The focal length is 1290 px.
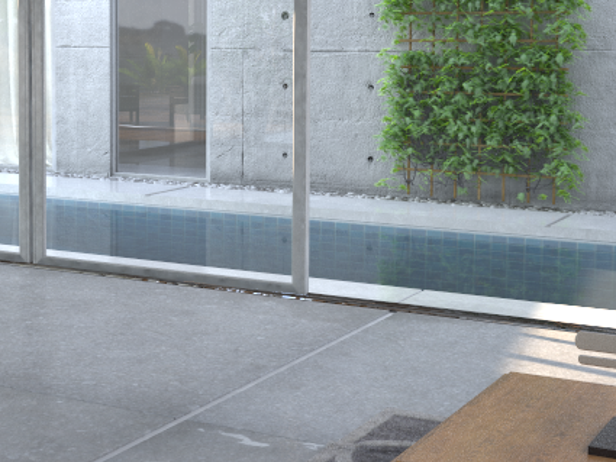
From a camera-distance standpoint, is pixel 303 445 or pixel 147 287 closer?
pixel 303 445

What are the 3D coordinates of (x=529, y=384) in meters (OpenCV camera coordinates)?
(0.66, 0.46, 4.06)

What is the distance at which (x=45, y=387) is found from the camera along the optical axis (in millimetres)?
5127

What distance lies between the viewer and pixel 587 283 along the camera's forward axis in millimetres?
7897

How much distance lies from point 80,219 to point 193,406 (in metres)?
2.89

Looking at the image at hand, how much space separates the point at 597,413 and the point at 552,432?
0.25m

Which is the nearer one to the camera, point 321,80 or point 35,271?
point 35,271

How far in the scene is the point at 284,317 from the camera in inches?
255

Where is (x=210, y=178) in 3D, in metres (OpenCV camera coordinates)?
(-0.54, -0.29, 7.18)

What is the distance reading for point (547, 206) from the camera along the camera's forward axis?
10641mm

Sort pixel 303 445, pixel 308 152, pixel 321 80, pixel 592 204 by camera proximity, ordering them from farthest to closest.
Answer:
1. pixel 321 80
2. pixel 592 204
3. pixel 308 152
4. pixel 303 445

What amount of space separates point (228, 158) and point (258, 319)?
42.9 inches

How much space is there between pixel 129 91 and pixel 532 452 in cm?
443

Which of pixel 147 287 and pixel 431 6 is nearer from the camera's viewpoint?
pixel 147 287

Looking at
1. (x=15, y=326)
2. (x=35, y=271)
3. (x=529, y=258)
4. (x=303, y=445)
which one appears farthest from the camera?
(x=529, y=258)

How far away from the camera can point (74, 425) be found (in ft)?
15.3

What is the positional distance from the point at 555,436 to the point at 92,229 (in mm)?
4476

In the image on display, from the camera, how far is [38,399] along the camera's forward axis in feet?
16.3

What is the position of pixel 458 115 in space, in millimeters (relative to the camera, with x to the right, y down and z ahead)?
(1219, -952, 10654)

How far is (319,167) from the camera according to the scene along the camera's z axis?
11.4 m

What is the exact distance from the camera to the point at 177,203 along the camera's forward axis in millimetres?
7289

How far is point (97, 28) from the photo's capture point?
24.2ft

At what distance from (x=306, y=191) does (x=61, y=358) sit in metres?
1.89
